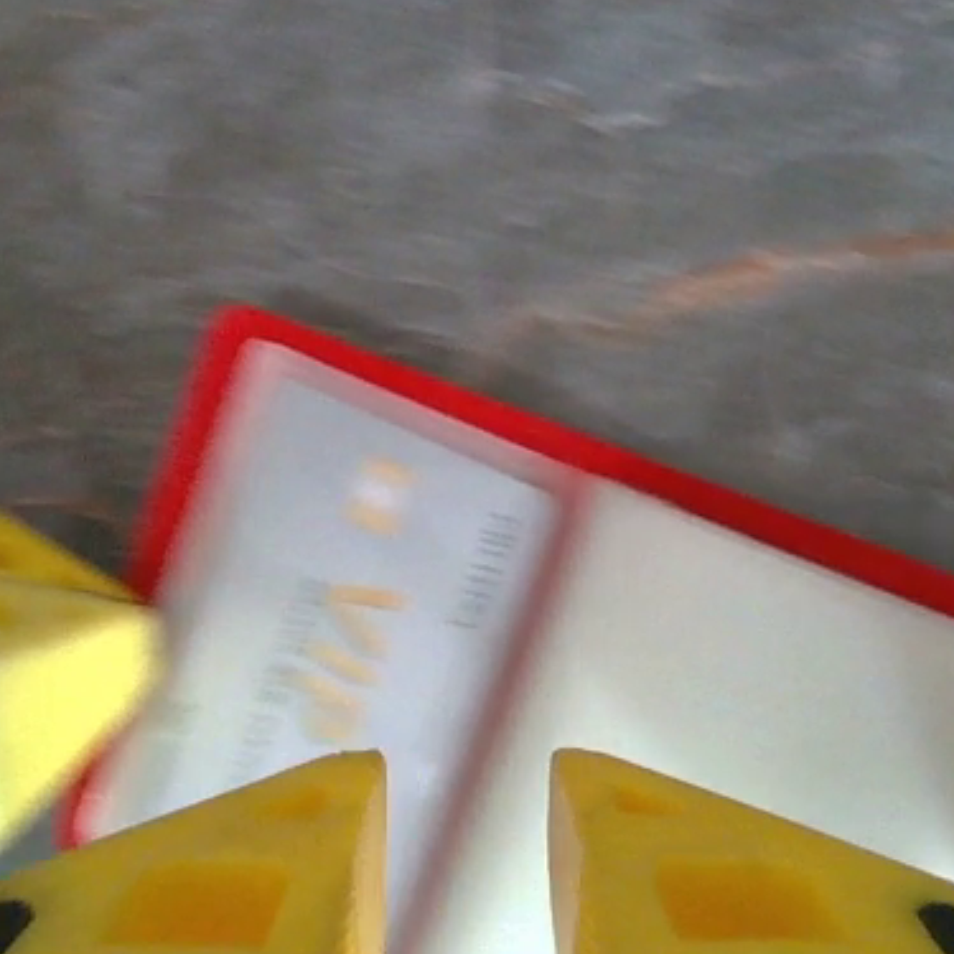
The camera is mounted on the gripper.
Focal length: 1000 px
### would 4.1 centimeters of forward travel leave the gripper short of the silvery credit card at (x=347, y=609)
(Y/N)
Y.

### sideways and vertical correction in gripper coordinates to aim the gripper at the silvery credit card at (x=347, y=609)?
Left by 19 millimeters; down by 22 millimeters.

